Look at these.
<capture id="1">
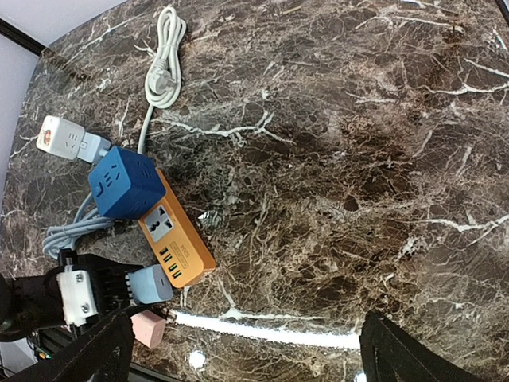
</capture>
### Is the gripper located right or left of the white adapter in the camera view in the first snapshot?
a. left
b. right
b

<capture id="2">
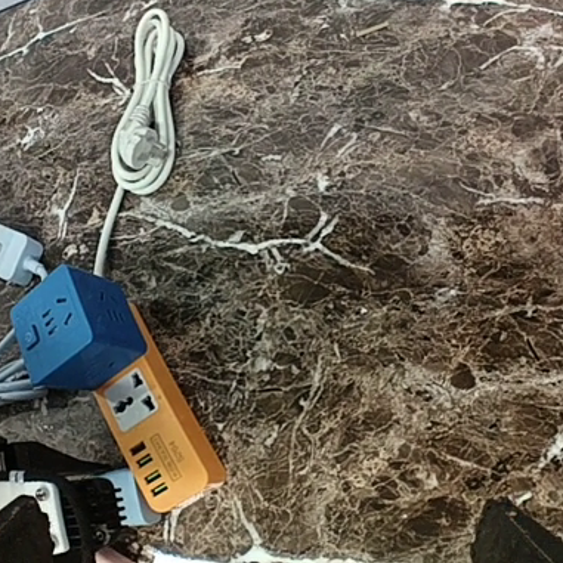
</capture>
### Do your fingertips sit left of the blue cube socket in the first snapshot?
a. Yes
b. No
b

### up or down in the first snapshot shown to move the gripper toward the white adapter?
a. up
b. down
a

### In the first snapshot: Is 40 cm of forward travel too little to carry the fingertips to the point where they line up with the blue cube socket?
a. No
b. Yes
a

